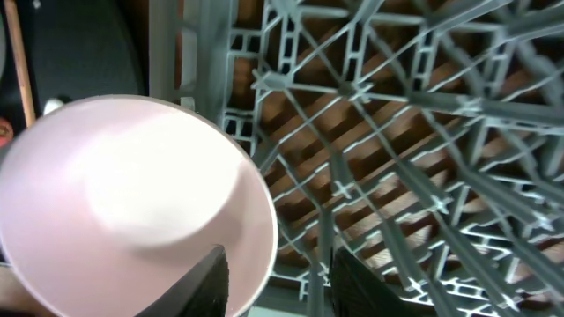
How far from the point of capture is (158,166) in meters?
0.137

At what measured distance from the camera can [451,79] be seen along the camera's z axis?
0.661 ft

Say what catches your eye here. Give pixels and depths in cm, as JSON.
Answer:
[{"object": "bowl", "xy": [133, 202], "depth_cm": 14.6}]

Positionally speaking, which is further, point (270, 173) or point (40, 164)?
point (270, 173)

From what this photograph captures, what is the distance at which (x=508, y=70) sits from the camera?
0.207 m

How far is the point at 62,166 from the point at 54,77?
197 millimetres

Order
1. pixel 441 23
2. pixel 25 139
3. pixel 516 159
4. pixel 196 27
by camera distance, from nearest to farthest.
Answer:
pixel 25 139
pixel 196 27
pixel 441 23
pixel 516 159

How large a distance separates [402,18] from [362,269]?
19.1 cm

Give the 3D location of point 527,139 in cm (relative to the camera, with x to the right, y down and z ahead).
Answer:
(18.5, -1.4, 21.1)

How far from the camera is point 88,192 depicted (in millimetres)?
139

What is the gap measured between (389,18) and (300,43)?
0.065 metres

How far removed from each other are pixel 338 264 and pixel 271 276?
217mm

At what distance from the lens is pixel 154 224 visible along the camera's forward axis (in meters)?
0.150

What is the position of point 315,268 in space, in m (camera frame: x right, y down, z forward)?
(0.032, 0.097, 0.250)

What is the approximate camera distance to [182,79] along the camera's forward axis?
7.36 inches

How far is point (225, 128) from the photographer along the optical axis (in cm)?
24.5

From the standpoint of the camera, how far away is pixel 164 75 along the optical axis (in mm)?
153

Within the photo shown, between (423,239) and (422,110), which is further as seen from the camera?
(423,239)
